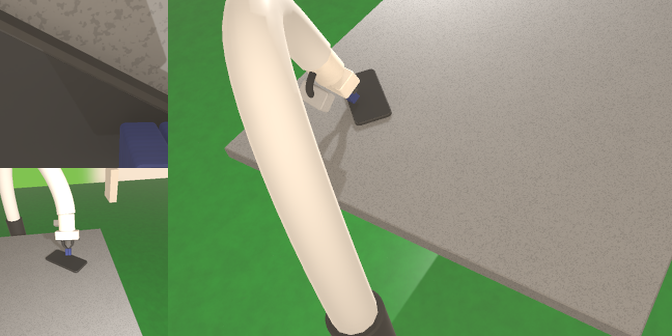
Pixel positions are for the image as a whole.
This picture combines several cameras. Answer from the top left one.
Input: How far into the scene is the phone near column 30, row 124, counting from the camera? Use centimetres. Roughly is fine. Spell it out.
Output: Twelve centimetres
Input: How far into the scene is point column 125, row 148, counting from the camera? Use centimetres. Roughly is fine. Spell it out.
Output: Eleven centimetres
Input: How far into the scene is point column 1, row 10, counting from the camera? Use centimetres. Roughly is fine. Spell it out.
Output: Ten centimetres
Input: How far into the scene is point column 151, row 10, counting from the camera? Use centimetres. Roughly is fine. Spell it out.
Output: Eleven centimetres
